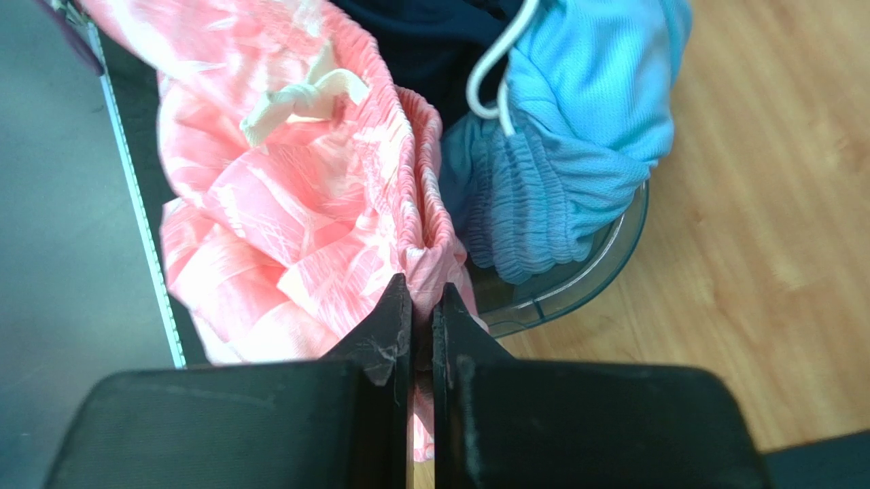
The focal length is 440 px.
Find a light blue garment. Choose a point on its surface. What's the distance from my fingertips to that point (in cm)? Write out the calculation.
Where the fingertips would meet: pixel (427, 293), depth ≈ 14.9 cm
Light blue garment: pixel (539, 185), depth ≈ 24.0 cm
Ahead = object depth - fingertip depth = 24.0 - 14.9 = 9.1 cm
Right of the fingertips ≈ 6.1 cm
Down from the fingertips ≈ -4.8 cm
Distance = sqrt(ahead^2 + right^2 + down^2) = sqrt(9.1^2 + 6.1^2 + (-4.8)^2) = 12.0 cm
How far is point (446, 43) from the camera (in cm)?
24.5
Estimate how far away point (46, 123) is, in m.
0.433
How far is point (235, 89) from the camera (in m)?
0.262
